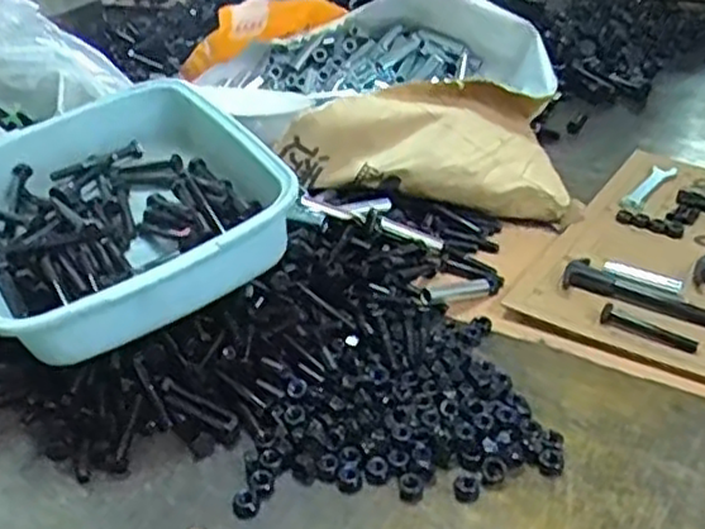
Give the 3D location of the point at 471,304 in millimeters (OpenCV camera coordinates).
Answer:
(102, 34, 669)

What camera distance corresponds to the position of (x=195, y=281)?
0.532 metres

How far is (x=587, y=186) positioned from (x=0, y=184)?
641 millimetres

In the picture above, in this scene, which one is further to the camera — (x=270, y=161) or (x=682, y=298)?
(x=682, y=298)

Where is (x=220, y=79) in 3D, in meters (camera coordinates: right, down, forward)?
(-0.165, -0.232, 0.972)

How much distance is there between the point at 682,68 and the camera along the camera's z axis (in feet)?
4.113

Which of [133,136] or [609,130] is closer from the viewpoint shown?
[133,136]

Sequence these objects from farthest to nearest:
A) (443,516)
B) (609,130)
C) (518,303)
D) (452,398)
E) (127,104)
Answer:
1. (609,130)
2. (127,104)
3. (518,303)
4. (452,398)
5. (443,516)

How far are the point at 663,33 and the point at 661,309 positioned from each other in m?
0.858

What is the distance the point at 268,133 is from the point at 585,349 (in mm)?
346

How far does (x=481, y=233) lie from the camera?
2.550 feet

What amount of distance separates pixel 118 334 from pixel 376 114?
13.89 inches

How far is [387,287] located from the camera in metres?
0.674

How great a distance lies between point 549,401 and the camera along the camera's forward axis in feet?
1.869

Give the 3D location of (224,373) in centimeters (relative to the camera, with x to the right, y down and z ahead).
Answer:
(-9.5, 8.2, 57.9)

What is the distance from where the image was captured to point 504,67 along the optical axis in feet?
3.359

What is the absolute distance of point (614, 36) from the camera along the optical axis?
4.056ft

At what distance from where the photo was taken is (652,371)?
600mm

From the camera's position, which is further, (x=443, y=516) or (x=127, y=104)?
(x=127, y=104)

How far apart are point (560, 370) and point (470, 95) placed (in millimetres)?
322

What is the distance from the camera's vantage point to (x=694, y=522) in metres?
0.485

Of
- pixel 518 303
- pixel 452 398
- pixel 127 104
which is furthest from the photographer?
pixel 127 104

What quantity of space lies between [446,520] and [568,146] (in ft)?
2.119
